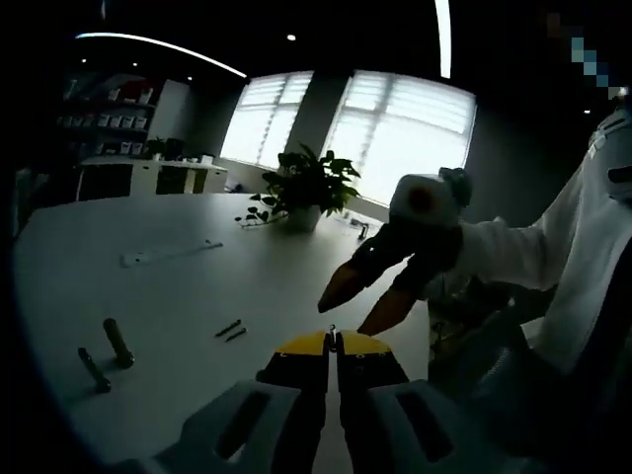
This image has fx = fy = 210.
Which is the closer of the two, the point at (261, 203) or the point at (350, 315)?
point at (350, 315)
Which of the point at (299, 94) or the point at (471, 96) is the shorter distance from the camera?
point at (471, 96)
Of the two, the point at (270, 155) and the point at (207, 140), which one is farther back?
point at (207, 140)
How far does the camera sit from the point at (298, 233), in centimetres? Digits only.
83
